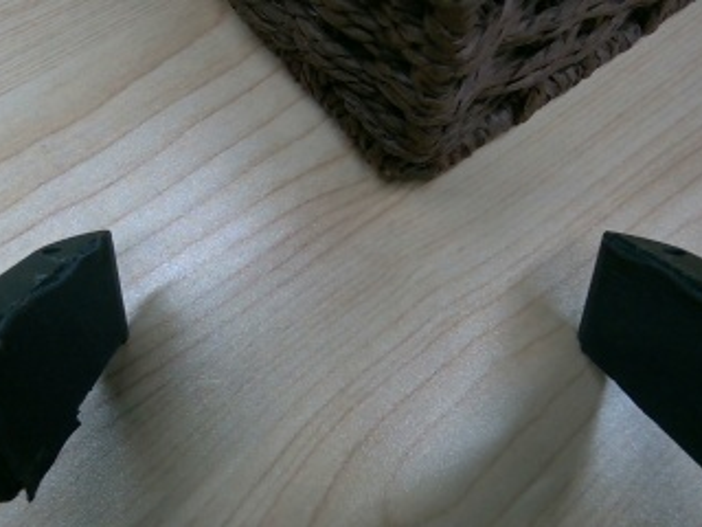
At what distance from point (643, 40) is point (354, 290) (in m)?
0.109

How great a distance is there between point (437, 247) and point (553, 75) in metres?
0.047

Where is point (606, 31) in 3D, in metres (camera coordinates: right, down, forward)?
(0.057, -0.052, 0.110)

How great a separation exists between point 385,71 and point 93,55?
0.083 metres

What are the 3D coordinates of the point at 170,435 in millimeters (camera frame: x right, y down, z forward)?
(-34, 33, 88)

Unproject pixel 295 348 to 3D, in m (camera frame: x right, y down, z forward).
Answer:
(-0.011, 0.017, 0.096)

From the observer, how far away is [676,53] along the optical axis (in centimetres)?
13.5

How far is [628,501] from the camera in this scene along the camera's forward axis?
0.296 ft

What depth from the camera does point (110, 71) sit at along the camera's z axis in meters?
0.120

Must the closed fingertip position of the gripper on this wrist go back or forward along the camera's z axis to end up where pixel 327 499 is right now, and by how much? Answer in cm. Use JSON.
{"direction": "back", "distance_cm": 2.6}

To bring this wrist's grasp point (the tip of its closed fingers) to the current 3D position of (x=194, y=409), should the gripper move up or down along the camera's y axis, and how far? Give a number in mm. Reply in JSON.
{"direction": "down", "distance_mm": 26}

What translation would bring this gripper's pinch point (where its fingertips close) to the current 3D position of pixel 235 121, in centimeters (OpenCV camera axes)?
(-3.1, -3.7, 0.5)

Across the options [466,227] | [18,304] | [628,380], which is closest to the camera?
[18,304]

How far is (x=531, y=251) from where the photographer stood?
0.356 ft

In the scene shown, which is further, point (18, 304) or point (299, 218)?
point (299, 218)

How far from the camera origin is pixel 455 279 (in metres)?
0.105

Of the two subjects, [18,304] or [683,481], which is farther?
[683,481]

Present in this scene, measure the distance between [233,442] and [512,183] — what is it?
8.4 cm

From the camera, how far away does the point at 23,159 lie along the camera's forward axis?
0.108m

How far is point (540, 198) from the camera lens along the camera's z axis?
114mm

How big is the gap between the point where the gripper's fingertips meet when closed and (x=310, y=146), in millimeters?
33

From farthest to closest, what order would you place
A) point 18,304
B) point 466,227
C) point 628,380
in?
point 466,227 → point 628,380 → point 18,304

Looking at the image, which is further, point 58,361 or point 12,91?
point 12,91

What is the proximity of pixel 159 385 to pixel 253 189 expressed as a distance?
4.7 cm

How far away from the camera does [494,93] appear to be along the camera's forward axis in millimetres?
98

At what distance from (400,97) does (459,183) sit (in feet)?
0.098

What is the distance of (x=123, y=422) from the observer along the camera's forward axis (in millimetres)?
88
